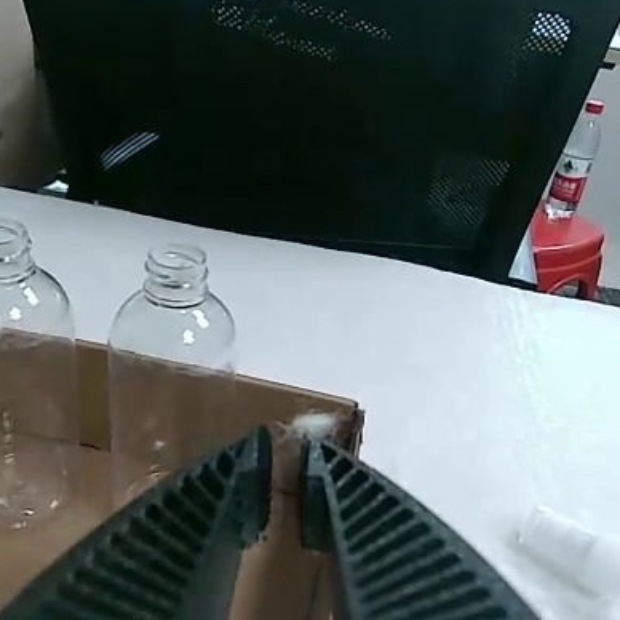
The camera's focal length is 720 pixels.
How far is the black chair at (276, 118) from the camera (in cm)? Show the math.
Actual size ≈ 48.5 cm
Opposite edges: (53, 118), (576, 118)
Size in the image = 576 - 53 = 523 px
Depth = focal length * actual size / size in the image = 720 * 48.5 / 523 = 66.8 cm
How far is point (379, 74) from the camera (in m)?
0.602
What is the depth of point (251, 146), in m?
0.671
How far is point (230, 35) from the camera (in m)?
0.603
